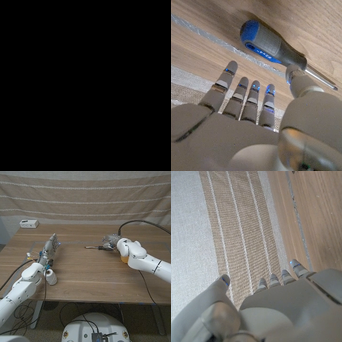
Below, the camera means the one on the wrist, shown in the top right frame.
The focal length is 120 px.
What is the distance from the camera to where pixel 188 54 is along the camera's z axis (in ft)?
1.027

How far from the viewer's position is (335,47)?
0.164 metres

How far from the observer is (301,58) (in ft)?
0.596

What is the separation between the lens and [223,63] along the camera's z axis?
30.5 cm

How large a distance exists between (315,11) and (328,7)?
12mm

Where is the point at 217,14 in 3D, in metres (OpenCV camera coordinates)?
(-0.054, -0.091, 0.177)

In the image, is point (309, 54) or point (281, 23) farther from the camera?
point (309, 54)

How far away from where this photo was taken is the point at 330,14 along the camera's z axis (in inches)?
5.11

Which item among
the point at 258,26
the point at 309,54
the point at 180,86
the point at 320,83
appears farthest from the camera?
the point at 180,86

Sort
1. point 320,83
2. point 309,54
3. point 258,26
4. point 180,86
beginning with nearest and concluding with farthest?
point 258,26, point 309,54, point 320,83, point 180,86

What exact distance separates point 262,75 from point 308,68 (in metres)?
0.114

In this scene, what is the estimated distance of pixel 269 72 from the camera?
0.279 meters

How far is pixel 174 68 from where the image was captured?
42.2 cm

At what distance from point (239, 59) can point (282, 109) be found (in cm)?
34.8

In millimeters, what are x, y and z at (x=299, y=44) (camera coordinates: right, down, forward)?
(65, -56, 178)

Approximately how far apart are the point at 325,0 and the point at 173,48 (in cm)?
32.9

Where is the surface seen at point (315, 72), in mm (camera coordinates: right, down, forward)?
(114, -24, 226)

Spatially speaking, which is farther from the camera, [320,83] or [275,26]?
[320,83]

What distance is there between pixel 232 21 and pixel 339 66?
181 millimetres

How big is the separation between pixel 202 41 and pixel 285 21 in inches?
6.67

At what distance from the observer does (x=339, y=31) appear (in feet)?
0.468

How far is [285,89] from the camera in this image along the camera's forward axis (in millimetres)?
340

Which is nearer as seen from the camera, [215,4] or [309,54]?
[215,4]
